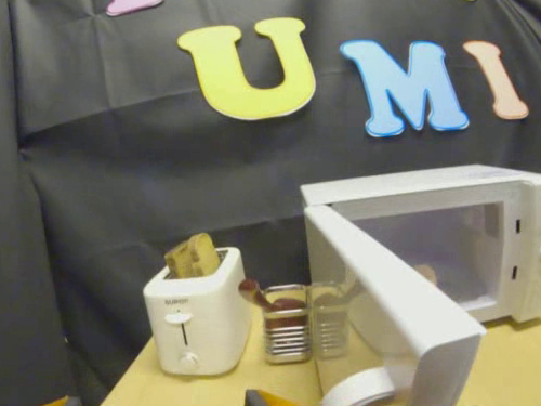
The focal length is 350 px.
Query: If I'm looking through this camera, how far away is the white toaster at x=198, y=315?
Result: 18.4 in.
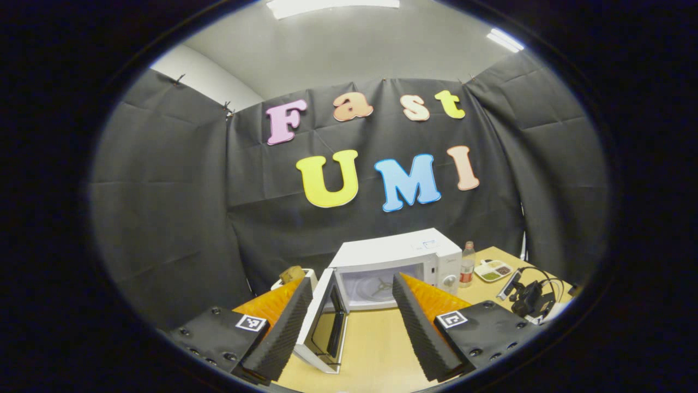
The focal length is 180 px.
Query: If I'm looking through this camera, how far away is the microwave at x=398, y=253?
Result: 21.6 in.
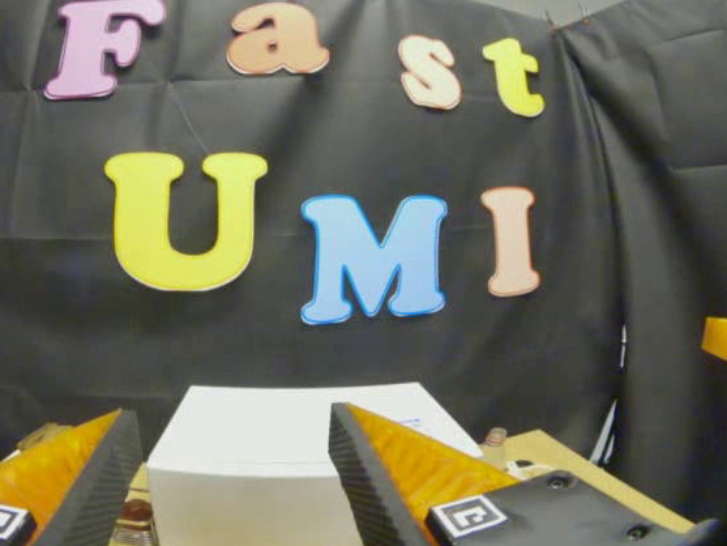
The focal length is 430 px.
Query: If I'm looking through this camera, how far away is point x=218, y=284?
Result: 33.0 in.
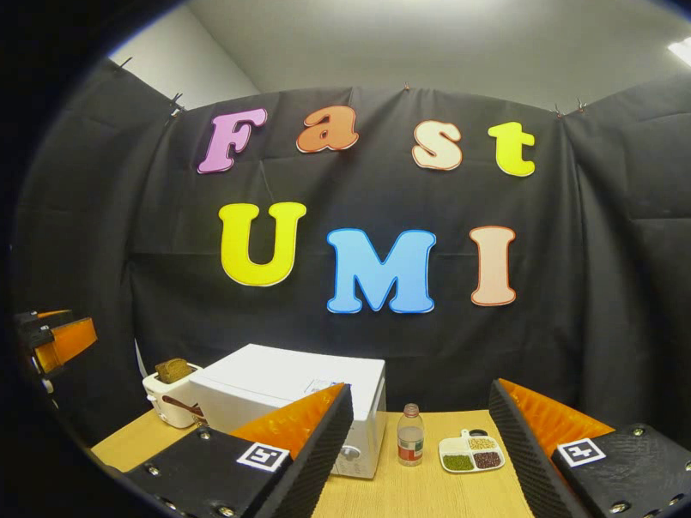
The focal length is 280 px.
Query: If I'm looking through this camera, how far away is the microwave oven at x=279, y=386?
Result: 19.9 in.
